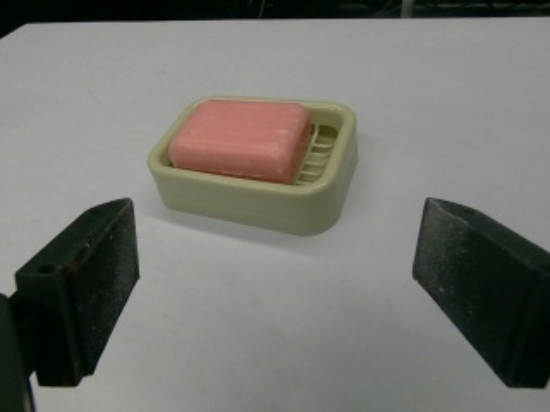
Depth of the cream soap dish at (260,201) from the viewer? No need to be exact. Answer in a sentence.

Along the camera's viewing axis, the cream soap dish at (260,201) is 21 centimetres out.

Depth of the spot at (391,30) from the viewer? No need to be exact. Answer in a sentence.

Along the camera's viewing axis, the spot at (391,30) is 36 centimetres out.

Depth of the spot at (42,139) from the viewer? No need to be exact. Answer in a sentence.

Along the camera's viewing axis, the spot at (42,139) is 33 centimetres out.

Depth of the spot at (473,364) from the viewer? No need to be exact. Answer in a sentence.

Along the camera's viewing axis, the spot at (473,364) is 16 centimetres out.

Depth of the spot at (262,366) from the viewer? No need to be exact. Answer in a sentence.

Along the camera's viewing axis, the spot at (262,366) is 17 centimetres out.

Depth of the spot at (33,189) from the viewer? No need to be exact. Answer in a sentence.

Along the camera's viewing axis, the spot at (33,189) is 28 centimetres out.

